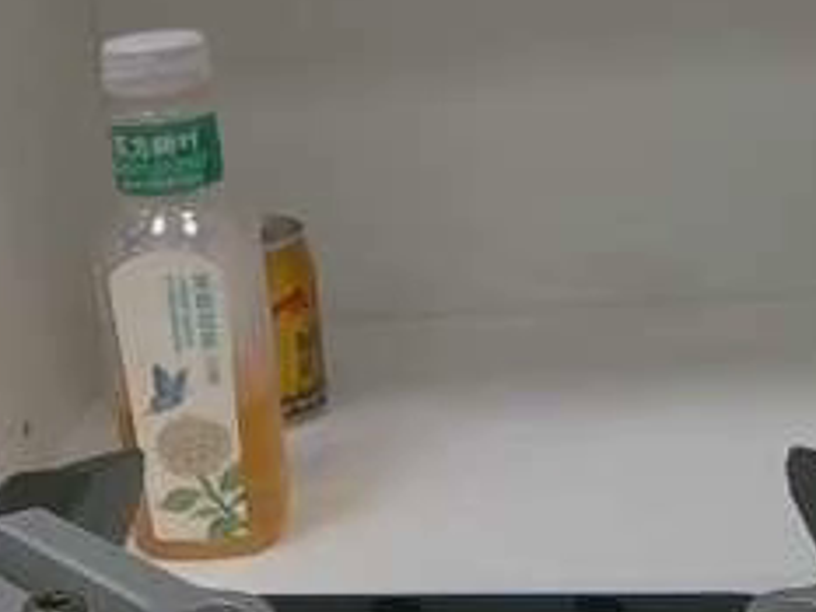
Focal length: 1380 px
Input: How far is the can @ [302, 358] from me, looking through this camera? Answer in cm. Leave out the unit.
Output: 64.6
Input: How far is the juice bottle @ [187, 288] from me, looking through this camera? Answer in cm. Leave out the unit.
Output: 50.8
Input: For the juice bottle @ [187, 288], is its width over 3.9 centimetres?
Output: Yes
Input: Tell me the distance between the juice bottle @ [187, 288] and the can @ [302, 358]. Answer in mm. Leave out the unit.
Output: 149
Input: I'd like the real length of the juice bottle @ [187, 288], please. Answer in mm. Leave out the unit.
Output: 202
